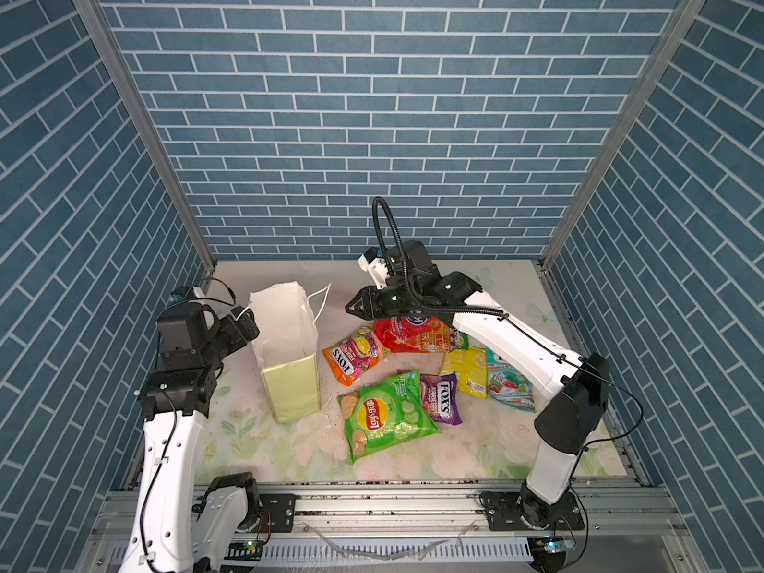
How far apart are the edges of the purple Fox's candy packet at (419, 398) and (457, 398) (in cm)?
9.6
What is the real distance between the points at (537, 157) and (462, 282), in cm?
61.6
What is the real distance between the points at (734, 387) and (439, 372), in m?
0.566
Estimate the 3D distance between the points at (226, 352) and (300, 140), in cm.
60.2
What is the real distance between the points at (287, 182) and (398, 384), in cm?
65.1
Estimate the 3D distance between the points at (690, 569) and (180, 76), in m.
1.505
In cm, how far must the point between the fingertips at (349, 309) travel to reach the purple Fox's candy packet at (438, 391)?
32.1
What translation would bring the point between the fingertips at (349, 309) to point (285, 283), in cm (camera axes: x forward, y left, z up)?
4.9, 15.2, 5.9
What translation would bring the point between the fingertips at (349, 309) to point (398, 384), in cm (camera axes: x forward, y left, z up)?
8.7, -11.6, -18.7
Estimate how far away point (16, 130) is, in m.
0.570
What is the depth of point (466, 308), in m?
0.549
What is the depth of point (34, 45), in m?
0.602
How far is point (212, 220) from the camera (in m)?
1.119
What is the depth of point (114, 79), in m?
0.791
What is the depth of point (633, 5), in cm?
72.4
